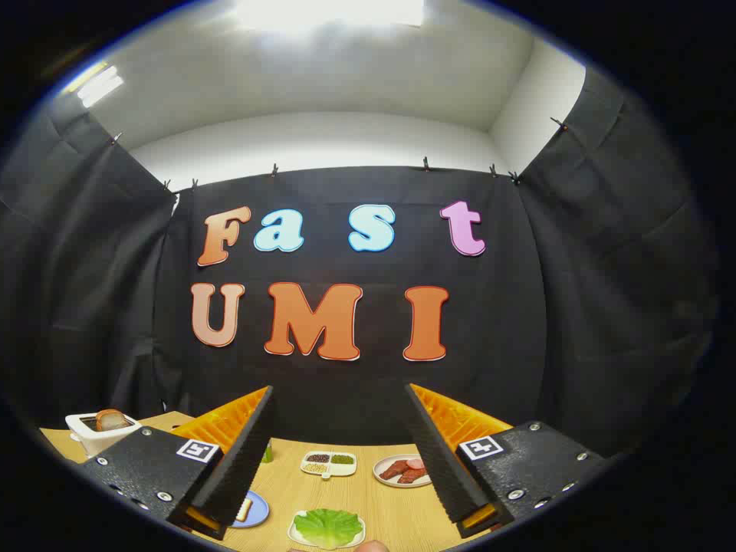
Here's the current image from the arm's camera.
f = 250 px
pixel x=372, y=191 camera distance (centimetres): 104.0
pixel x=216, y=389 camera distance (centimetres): 83.5
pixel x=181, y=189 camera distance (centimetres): 113.6
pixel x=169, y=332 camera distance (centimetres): 90.3
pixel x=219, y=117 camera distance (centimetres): 162.7
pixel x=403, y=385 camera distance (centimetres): 80.2
